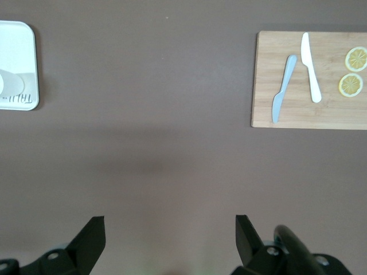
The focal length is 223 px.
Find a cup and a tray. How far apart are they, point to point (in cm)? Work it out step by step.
Cup: pixel (8, 83), depth: about 53.5 cm
Tray: pixel (17, 46), depth: about 56.6 cm
Gap across the image: about 10.5 cm
Depth gap = 56.6 - 53.5 = 3.1 cm
Total distance = sqrt(gap across the image^2 + depth gap^2) = sqrt(10.5^2 + 3.1^2) = 10.9 cm
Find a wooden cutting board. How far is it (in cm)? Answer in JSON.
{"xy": [320, 114], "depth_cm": 57.7}
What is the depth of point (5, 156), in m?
0.623
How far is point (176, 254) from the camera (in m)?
0.669
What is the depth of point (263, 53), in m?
0.554
